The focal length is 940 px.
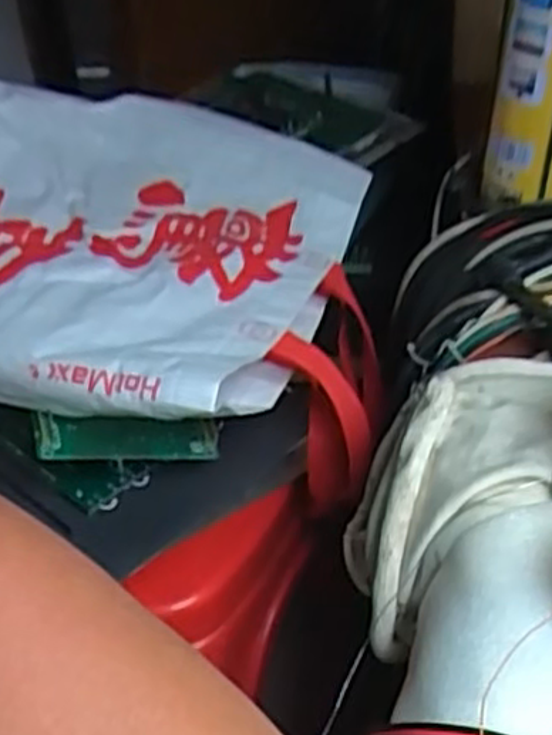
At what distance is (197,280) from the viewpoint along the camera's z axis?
2.170 ft

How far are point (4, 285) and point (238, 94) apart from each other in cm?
37.8

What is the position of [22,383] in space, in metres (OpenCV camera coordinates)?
(-0.156, 0.011, 0.584)

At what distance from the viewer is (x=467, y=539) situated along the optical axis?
442 mm

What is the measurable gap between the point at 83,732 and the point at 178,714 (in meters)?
0.03

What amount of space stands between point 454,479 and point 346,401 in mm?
154

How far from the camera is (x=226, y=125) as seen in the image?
2.607ft

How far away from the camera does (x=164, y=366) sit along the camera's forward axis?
57.0 cm

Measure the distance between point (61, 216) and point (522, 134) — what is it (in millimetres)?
333

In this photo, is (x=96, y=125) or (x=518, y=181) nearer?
(x=518, y=181)

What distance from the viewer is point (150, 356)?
0.58 metres

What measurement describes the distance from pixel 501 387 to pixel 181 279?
246 millimetres

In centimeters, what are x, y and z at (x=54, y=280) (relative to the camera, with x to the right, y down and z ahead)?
(-14.7, -5.5, 64.5)

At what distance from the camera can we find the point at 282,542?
72.9cm

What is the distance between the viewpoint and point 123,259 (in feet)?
2.23

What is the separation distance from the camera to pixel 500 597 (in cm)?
39.5

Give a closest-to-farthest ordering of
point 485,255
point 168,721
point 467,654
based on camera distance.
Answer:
point 168,721 → point 467,654 → point 485,255

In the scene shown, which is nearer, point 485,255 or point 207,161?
point 485,255

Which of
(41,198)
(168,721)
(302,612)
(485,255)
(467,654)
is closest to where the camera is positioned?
(168,721)

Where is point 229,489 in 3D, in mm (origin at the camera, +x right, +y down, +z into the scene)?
(-36, 96, 726)

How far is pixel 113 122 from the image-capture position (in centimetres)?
76.5

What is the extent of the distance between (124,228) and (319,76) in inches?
14.96

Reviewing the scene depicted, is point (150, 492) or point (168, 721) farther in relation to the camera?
point (150, 492)
